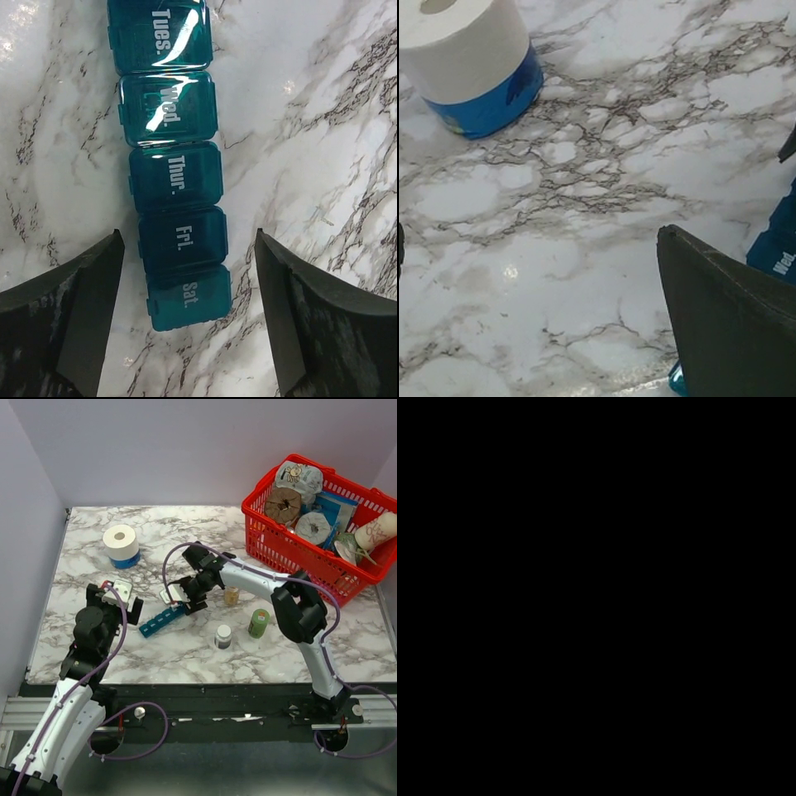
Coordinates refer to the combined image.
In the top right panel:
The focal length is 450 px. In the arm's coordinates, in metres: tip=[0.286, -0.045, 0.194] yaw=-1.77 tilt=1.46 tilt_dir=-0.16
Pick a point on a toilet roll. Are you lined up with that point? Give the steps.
Toilet roll: at (459, 41)
Spot straight below the gripper: (614, 352)
Error right in the picture ≈ -0.080 m
Error up in the picture ≈ 0.199 m
Picture right, in the arm's axes = (cos(yaw), sin(yaw)) = (cos(-1.77), sin(-1.77)) = (-0.198, -0.980)
Picture up, in the arm's axes = (-sin(yaw), cos(yaw)) = (0.980, -0.198)
Move = error right × picture right + error up × picture up = -0.080 × (-0.198, -0.980) + 0.199 × (0.980, -0.198) = (0.211, 0.039) m
New position = tip + move = (0.286, -0.045) + (0.211, 0.039) = (0.497, -0.006) m
Length of the move = √(0.211² + 0.039²) = 0.215 m
Lined up (within 0.02 m)? 0.215 ≥ 0.02, so no
